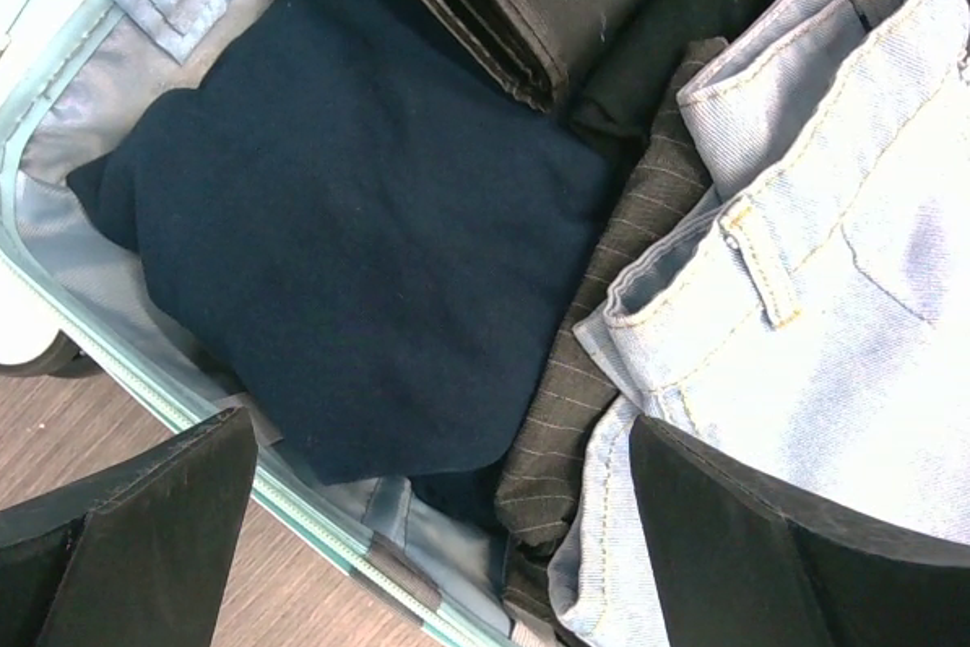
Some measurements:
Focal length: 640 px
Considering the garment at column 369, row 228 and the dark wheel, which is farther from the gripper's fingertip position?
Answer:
the dark wheel
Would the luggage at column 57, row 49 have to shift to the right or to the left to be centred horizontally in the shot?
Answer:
right
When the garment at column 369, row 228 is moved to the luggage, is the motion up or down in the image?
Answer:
up
